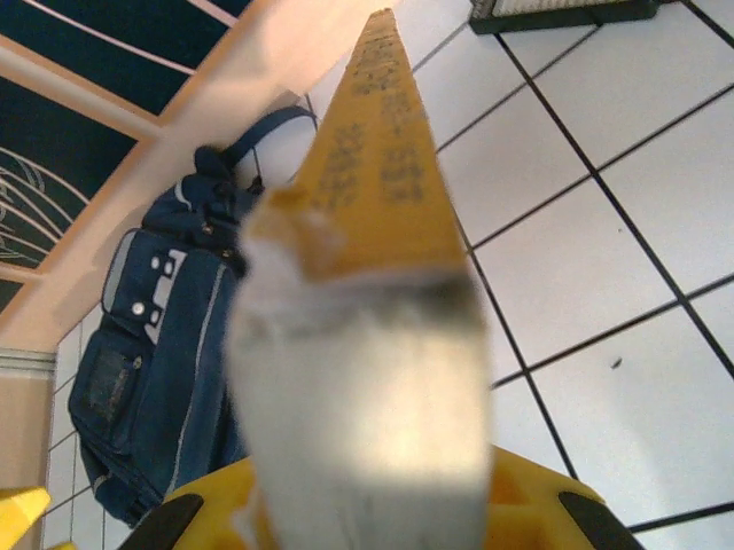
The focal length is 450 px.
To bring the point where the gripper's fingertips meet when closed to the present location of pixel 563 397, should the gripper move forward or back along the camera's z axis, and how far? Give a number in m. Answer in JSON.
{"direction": "forward", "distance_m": 0.188}

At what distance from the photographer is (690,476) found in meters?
0.234

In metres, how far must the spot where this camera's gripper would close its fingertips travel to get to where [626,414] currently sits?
0.225

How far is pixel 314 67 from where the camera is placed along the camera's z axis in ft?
1.670

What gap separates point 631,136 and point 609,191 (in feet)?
0.127

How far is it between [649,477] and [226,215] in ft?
1.384

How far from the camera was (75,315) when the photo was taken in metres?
0.793

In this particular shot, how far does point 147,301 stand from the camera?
0.547 m

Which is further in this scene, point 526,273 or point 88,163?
point 88,163

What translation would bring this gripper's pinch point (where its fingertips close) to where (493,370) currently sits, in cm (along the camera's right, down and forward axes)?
(8.6, 2.9, 22.1)

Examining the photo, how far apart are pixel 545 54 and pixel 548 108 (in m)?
0.048

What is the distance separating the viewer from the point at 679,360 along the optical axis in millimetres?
249

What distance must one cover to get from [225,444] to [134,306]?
0.257 m

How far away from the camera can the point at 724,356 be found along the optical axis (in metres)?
0.237

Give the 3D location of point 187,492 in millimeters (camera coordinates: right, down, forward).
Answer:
(-26, 31, 65)

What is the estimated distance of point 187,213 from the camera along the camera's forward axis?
1.750ft

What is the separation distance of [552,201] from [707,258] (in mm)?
99

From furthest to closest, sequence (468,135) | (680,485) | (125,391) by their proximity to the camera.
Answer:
(125,391), (468,135), (680,485)

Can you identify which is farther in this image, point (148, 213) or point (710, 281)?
point (148, 213)

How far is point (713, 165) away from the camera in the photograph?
0.260m

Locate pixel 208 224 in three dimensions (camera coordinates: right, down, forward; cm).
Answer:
(-17.2, -6.1, 49.1)

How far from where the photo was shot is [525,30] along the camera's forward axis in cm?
36.2

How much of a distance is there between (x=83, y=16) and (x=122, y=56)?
0.044 metres

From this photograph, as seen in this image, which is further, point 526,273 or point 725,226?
point 526,273

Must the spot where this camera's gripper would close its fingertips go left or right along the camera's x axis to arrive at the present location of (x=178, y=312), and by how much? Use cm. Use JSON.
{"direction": "left", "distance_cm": 19.6}

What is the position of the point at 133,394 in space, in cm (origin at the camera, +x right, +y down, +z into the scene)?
(-26.5, 13.1, 51.2)

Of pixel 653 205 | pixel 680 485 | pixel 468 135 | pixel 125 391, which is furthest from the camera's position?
pixel 125 391
